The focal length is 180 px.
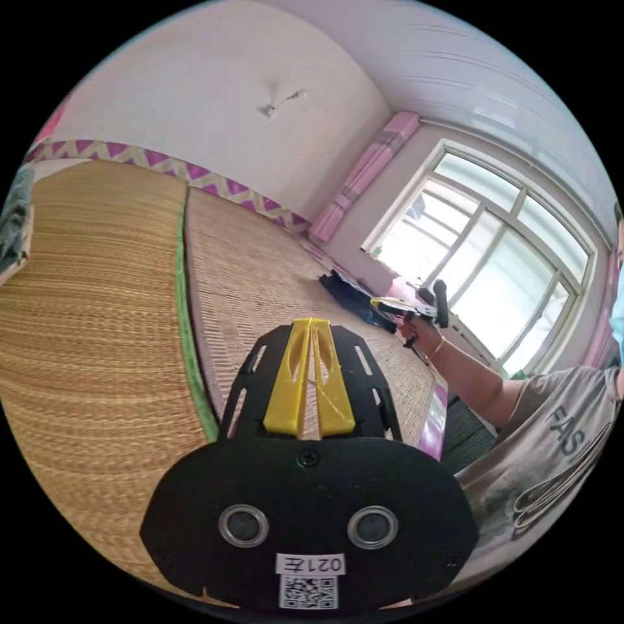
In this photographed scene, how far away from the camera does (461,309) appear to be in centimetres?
199.9

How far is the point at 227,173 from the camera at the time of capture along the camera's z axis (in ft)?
6.038

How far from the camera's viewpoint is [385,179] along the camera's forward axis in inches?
92.41

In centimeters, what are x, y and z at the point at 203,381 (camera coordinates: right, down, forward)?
(-19.4, 11.0, 27.7)

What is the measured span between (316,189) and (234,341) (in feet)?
10.403

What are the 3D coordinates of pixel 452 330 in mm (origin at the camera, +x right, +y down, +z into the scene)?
(1741, 157, 1922)

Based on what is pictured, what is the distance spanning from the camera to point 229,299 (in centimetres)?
50.8

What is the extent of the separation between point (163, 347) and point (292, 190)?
10.015 ft

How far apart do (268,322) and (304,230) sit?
308.3cm

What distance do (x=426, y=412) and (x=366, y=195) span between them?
122.21 inches

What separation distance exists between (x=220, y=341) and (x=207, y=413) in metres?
0.168

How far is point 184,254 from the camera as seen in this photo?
521 mm

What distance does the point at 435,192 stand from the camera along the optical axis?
213.5 centimetres

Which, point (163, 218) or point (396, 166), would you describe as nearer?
point (163, 218)

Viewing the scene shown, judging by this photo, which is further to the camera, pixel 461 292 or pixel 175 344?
pixel 461 292

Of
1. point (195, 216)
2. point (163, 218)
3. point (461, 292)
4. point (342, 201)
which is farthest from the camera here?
point (342, 201)

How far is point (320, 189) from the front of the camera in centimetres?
268.7

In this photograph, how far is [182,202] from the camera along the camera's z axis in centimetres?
94.8

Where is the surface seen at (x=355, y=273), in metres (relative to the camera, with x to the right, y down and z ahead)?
(0.624, -0.667, 2.703)

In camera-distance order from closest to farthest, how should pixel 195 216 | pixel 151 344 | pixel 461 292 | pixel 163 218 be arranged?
1. pixel 151 344
2. pixel 163 218
3. pixel 195 216
4. pixel 461 292

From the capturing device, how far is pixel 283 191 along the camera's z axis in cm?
244.9

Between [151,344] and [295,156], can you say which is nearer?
[151,344]

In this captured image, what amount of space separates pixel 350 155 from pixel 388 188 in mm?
918
